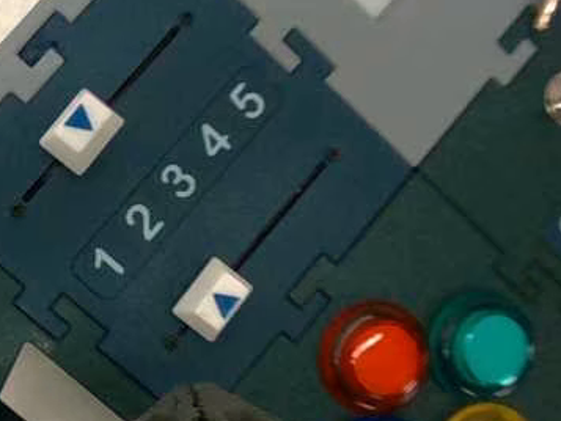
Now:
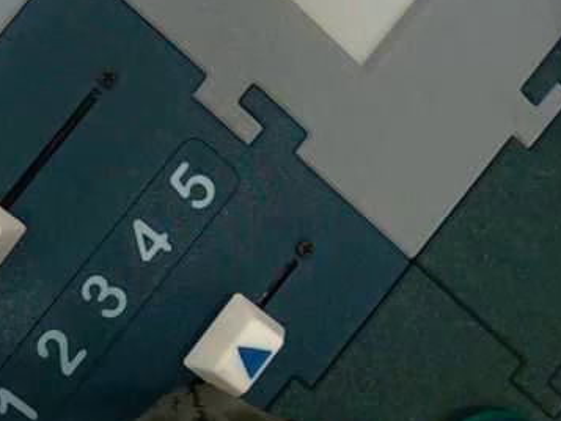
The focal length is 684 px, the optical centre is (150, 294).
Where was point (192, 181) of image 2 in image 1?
[247, 97]
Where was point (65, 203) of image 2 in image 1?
[151, 108]
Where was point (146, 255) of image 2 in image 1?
[211, 151]
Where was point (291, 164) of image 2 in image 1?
[321, 89]
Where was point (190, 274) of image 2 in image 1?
[244, 168]
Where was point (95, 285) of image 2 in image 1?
[171, 171]
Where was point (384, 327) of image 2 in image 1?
[392, 219]
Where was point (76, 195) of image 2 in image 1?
[159, 103]
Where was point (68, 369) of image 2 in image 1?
[149, 236]
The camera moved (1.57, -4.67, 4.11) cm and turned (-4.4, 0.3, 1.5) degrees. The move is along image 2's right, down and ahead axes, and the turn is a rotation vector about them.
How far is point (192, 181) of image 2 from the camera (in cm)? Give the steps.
Same point in image 1: (247, 97)
Lens distortion: small
With the camera's turn undone = (247, 97) rotated by (4.4, -0.3, -1.5) degrees = (240, 36)
Disparity in y = 36 - 181 = -145 px
Pixels from centre = 36 - 294 = -258 px
Depth = (focal length · move down - pixels from centre · move ahead) / disparity = (684 · (-4.67) - (-258) · 4.11) / (-145) = (-3194.28 - (-1060.38)) / (-145) = -2133.9 / (-145) = 14.7 cm
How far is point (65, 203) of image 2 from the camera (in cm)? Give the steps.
Same point in image 1: (151, 108)
Lens distortion: small
With the camera's turn undone = (151, 108) rotated by (4.4, -0.3, -1.5) degrees = (142, 50)
Disparity in y = 50 - 203 = -153 px
Pixels from centre = 50 - 294 = -244 px
Depth = (focal length · move down - pixels from centre · move ahead) / disparity = (684 · (-4.67) - (-244) · 4.11) / (-153) = (-3194.28 - (-1002.84)) / (-153) = -2191.44 / (-153) = 14.3 cm
